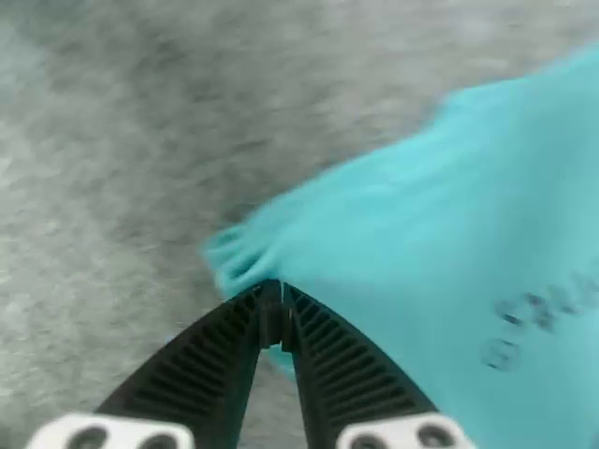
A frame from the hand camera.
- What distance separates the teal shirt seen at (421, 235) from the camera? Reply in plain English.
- From where the picture was taken, the teal shirt seen at (421, 235) is about 147 millimetres away.
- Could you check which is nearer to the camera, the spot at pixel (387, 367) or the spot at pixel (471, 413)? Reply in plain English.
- In the depth comparison of the spot at pixel (387, 367) and the spot at pixel (471, 413), the closer one is the spot at pixel (387, 367).
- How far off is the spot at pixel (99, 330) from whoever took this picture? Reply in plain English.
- The spot at pixel (99, 330) appears at a camera distance of 159 millimetres.
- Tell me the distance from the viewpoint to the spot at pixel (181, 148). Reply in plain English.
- In this image, the depth of the spot at pixel (181, 148) is roughly 149 millimetres.
